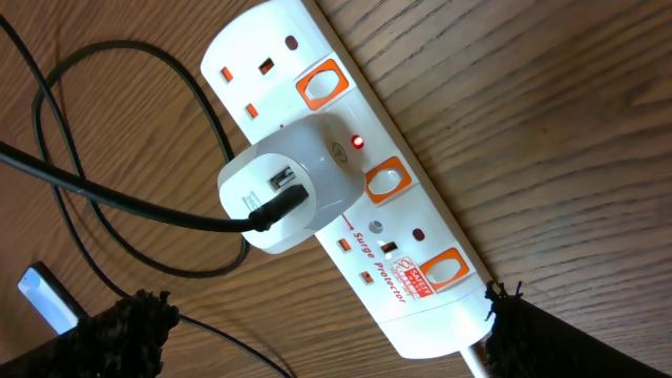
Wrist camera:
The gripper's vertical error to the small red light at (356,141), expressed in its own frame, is 24 mm up.
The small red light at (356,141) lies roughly 88 mm from the fingertips.
